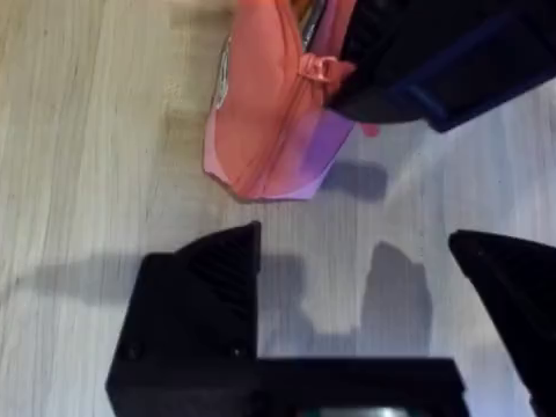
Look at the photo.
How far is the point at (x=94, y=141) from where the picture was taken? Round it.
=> 0.27 meters
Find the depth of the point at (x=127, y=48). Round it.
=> 0.28 meters
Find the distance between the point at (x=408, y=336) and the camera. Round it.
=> 0.28 meters
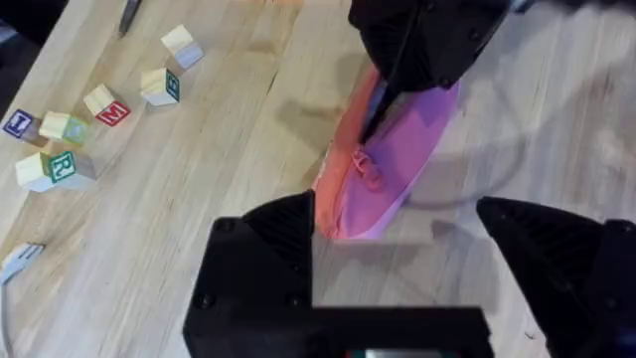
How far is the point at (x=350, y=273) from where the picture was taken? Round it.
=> 0.35 meters
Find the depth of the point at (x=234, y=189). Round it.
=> 0.39 meters
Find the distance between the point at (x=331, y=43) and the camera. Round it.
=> 0.42 meters
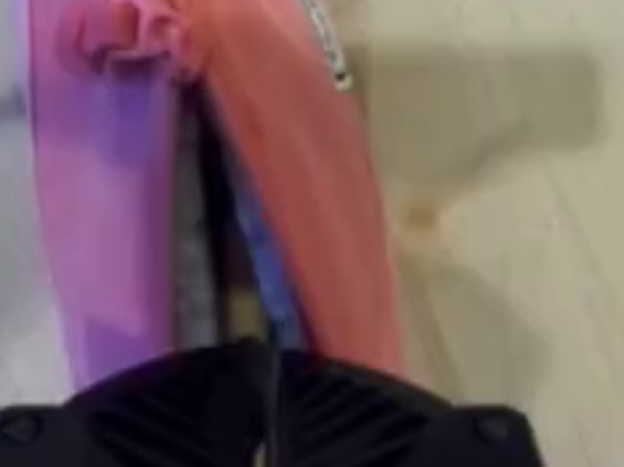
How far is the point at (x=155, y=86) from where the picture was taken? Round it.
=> 0.20 meters
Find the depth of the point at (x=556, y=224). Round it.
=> 0.30 meters
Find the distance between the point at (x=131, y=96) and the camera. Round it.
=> 0.20 meters
